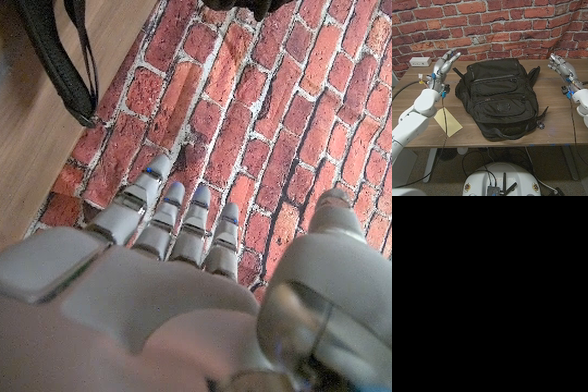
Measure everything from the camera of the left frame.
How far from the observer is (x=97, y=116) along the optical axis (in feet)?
1.65

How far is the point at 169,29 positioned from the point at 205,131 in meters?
0.20

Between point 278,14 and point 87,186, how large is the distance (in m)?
0.56

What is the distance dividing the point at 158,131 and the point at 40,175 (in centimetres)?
22.0

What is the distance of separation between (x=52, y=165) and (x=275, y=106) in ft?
1.58

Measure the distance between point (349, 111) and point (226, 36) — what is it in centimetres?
36.2

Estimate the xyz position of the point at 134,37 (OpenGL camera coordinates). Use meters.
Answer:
(-0.116, 0.281, -0.488)

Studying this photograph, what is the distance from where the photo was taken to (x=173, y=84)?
1.702 ft

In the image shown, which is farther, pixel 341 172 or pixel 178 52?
pixel 341 172

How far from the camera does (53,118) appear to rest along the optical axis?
0.36 meters

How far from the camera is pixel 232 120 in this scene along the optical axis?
1.810 feet

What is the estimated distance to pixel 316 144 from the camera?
596 mm

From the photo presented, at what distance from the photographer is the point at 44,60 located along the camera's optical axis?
0.744 ft

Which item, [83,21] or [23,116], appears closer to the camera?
[83,21]

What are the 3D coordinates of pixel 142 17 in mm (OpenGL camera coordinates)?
(-98, 307, -474)

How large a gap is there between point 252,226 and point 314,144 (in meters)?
0.26

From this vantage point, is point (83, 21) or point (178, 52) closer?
point (83, 21)

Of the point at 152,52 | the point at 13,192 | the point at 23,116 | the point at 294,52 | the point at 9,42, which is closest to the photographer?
the point at 9,42

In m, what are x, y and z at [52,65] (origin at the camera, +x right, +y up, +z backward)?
(-0.127, 0.106, -0.231)

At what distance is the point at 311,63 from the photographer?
1.930ft

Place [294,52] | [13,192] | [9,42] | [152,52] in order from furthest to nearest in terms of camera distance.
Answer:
[294,52], [152,52], [13,192], [9,42]

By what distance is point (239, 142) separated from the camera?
1.819 ft

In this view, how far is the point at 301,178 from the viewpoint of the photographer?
588 millimetres
